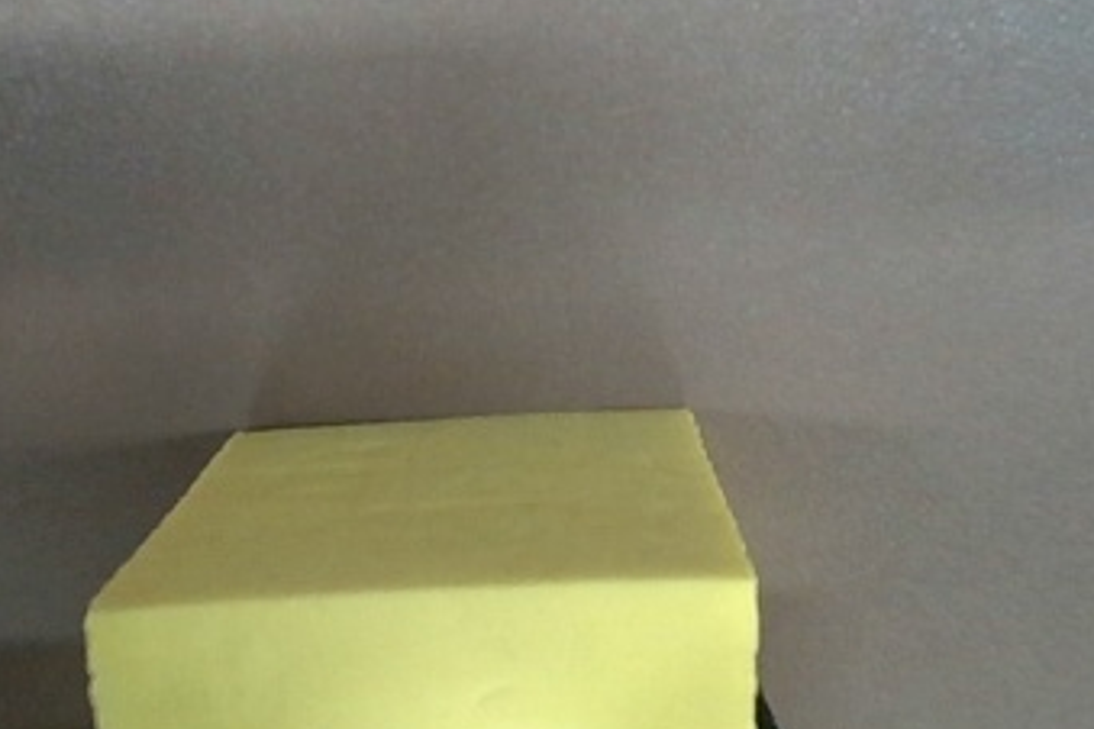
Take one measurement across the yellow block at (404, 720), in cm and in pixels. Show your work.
Real size ≈ 6.1 cm
Edge pixels: (98, 720), (750, 720)
Apparent size = 750 − 98 = 652 px
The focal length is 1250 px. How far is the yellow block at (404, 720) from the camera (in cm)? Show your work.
Depth = focal length × real size ÷ apparent size = 1250 × 6.1 ÷ 652 = 11.7 cm
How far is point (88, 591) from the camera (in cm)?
17.7
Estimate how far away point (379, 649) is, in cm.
11.5
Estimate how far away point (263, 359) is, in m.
0.170
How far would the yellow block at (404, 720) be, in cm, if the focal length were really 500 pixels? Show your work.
Depth = focal length × real size ÷ apparent size = 500 × 6.1 ÷ 652 = 4.7 cm
